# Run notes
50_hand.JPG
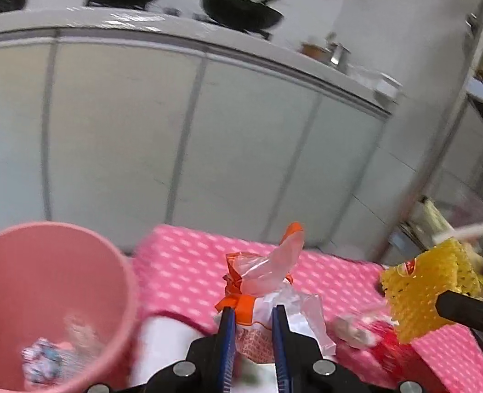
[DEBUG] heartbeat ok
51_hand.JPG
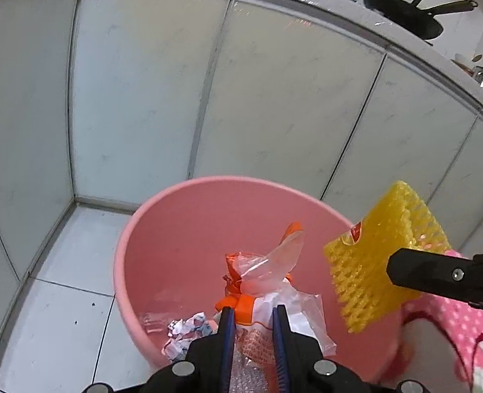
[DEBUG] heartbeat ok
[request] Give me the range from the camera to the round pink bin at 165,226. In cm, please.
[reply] Approximately 24.1 cm.
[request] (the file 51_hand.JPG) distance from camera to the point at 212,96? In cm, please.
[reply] Approximately 67.5 cm.
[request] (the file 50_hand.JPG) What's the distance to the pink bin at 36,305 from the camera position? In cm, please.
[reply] Approximately 30.5 cm.
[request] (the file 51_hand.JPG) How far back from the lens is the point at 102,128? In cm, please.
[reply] Approximately 70.3 cm.
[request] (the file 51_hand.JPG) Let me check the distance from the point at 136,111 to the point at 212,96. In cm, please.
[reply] Approximately 20.1 cm.
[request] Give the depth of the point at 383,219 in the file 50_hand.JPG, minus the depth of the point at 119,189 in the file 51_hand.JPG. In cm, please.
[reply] 23.1 cm.
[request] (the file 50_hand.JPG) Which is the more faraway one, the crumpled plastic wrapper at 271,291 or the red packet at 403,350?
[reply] The red packet.
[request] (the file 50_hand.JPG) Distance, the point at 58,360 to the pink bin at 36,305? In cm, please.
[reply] Approximately 9.4 cm.
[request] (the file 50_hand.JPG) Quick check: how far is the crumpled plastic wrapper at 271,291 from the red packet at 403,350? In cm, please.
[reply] Approximately 24.2 cm.
